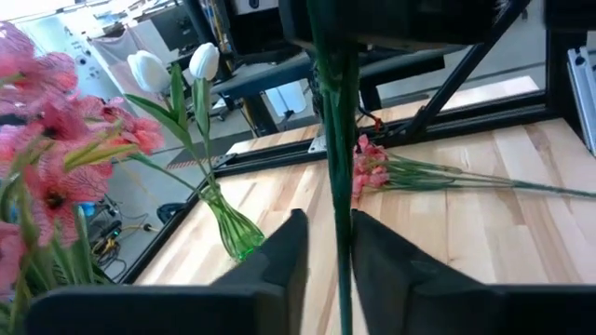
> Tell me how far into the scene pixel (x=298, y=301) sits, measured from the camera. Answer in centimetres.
About 6.5 cm.
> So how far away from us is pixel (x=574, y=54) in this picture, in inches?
Its depth is about 16.2 in.
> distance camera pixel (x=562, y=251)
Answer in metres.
The depth is 0.309 m.
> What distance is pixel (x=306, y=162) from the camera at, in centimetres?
Depth: 67.7 cm.
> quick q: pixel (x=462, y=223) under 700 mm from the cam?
yes
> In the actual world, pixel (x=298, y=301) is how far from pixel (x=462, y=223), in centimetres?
I'd say 38.5 cm.
